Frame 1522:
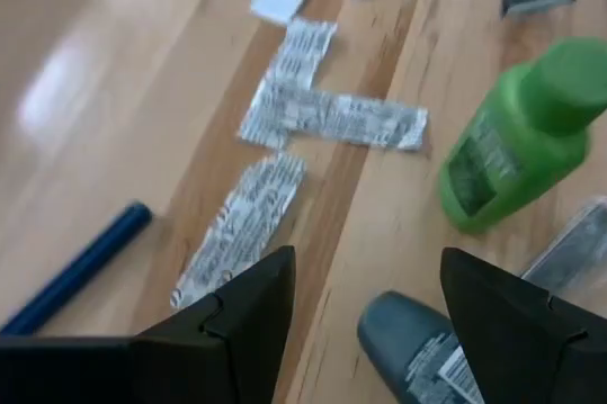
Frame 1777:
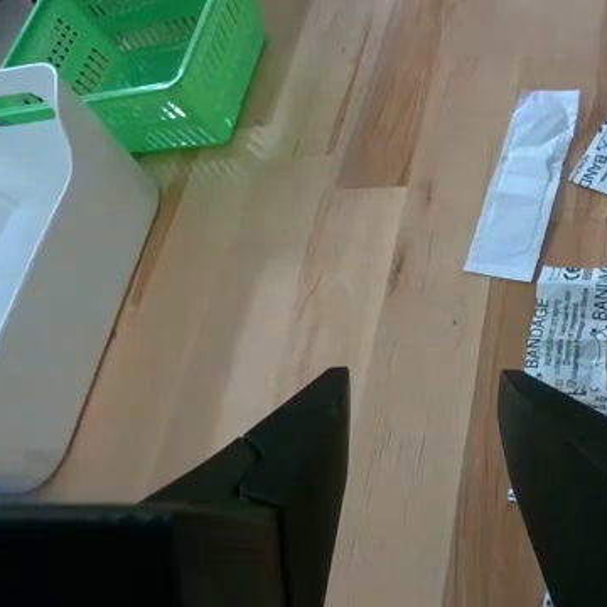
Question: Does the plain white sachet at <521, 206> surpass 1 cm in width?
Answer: Yes.

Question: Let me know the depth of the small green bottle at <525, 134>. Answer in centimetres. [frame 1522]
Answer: About 11.0 cm.

